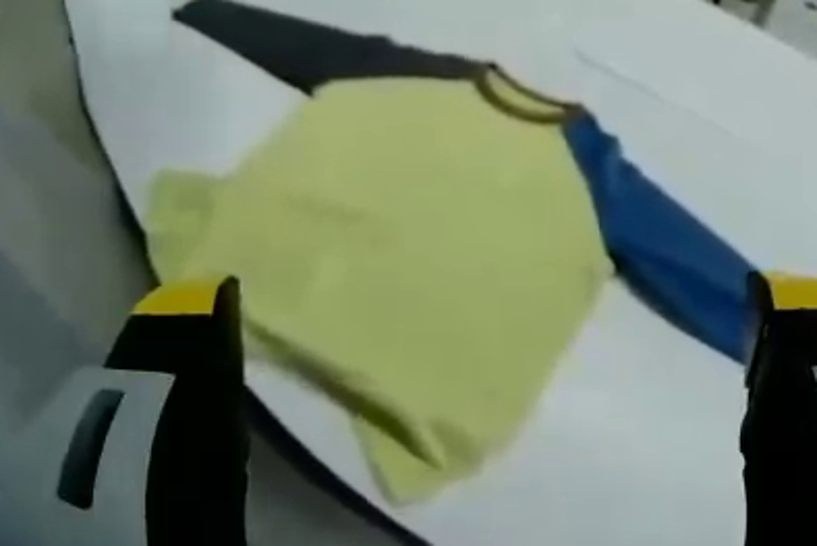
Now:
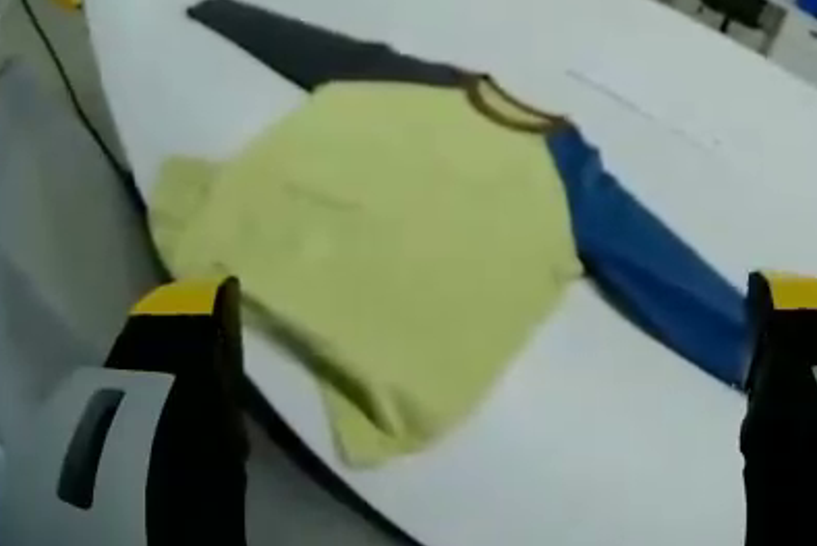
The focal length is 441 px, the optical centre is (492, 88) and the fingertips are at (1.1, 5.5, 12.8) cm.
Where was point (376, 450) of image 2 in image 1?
[421, 484]
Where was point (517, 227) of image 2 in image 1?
[542, 228]
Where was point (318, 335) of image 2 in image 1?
[345, 367]
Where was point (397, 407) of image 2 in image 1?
[437, 437]
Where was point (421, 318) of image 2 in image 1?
[452, 337]
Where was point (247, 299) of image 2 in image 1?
[263, 330]
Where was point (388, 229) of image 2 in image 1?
[407, 241]
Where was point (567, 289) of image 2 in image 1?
[599, 291]
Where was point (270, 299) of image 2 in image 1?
[289, 332]
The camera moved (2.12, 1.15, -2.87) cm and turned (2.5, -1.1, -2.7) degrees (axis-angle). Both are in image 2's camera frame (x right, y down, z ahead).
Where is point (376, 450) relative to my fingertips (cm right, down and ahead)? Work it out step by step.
In image 1: (421, 484)
Lens distortion: too large to triangulate
Depth by eye ≈ 19.3 cm
Right of the camera ≈ -7.0 cm
Down from the camera ≈ 22.0 cm
From the fingertips = (right, down, depth) - fingertips = (-7.0, 22.0, 19.3) - (1.1, 5.5, 12.8) = (-8.1, 16.5, 6.5) cm
Between the fingers? no
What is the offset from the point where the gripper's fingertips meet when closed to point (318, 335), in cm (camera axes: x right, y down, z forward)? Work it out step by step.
In image 1: (345, 367)
Lens distortion: too large to triangulate
Depth by eye ≈ 23.8 cm
Right of the camera ≈ -11.3 cm
Down from the camera ≈ 16.1 cm
From the fingertips = (right, down, depth) - fingertips = (-11.3, 16.1, 23.8) - (1.1, 5.5, 12.8) = (-12.4, 10.6, 11.0) cm
Between the fingers? no
